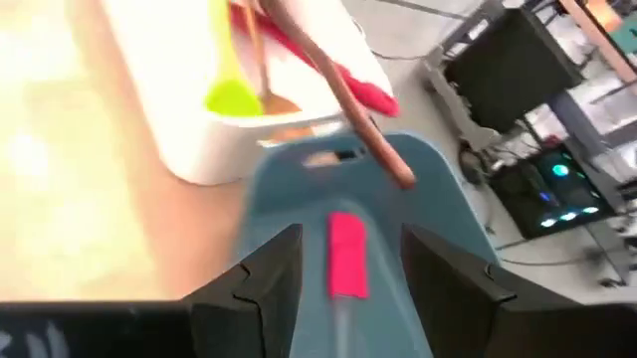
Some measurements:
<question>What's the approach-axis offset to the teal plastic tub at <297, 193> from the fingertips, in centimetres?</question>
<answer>9.8 centimetres</answer>
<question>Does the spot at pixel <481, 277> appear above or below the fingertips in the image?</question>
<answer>Below</answer>
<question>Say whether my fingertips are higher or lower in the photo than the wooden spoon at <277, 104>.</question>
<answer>Lower</answer>
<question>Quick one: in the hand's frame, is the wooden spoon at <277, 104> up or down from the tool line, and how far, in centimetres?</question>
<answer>Up by 2.6 centimetres</answer>
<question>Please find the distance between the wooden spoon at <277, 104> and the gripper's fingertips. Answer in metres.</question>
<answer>0.152 metres</answer>
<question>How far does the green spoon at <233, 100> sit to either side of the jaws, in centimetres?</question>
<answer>Left by 6.7 centimetres</answer>
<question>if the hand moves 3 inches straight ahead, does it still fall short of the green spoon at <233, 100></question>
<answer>Yes</answer>
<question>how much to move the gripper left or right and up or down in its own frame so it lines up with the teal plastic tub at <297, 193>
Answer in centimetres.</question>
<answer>Left by 2.6 centimetres, down by 2.5 centimetres</answer>
